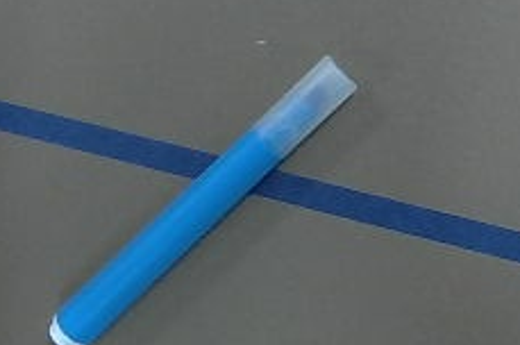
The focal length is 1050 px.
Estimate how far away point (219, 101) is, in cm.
36.3
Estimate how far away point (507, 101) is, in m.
0.353
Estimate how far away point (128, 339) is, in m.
0.360
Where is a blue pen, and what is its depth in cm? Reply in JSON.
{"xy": [323, 87], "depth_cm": 35.0}
